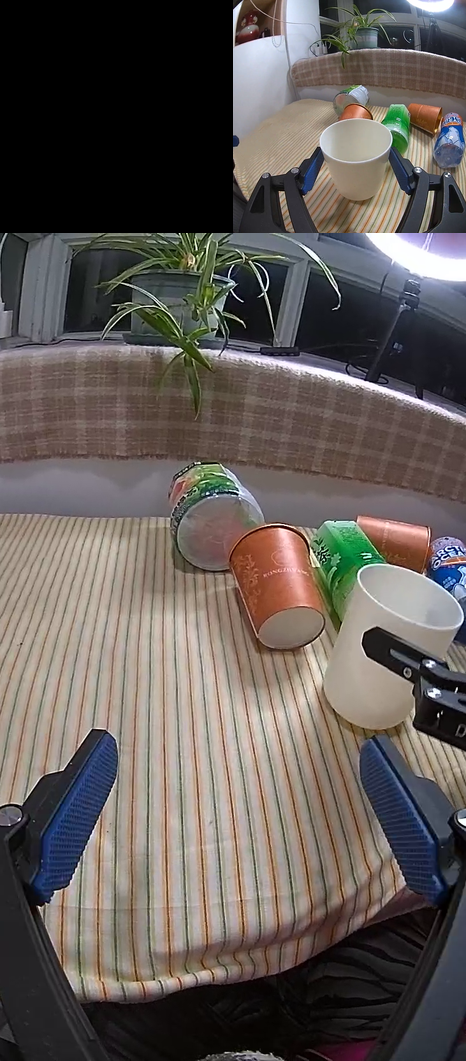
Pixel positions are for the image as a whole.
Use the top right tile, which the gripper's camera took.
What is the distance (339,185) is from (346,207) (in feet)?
0.162

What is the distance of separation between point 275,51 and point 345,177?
0.622m

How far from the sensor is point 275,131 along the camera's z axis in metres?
0.299

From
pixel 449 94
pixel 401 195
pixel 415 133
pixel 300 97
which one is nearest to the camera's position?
pixel 401 195

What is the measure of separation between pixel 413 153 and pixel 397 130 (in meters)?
0.076

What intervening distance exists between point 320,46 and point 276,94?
0.396m

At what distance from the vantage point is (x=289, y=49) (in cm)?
46.3

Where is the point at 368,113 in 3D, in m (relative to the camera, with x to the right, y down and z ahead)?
(0.039, -0.007, 0.227)

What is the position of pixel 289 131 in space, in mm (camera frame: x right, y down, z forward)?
(-179, 44, 293)

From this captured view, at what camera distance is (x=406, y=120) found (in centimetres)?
19.9

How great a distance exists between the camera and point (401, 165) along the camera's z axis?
0.250 feet

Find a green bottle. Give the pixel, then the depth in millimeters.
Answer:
[398, 125], 167 millimeters

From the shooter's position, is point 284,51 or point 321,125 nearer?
point 321,125

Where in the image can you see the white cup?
[356,159]

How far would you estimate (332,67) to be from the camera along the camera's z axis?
1.319 feet

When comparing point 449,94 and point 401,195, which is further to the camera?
point 449,94

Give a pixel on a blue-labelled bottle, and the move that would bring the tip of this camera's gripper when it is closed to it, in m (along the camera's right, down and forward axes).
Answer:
(450, 141), offset (0.145, -0.001, -0.014)

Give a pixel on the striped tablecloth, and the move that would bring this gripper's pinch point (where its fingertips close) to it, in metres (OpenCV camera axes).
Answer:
(274, 129), offset (-0.267, 0.002, 0.186)

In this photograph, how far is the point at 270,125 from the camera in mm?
337

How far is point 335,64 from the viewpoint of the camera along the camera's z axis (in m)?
0.389

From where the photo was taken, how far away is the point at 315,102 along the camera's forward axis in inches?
18.31
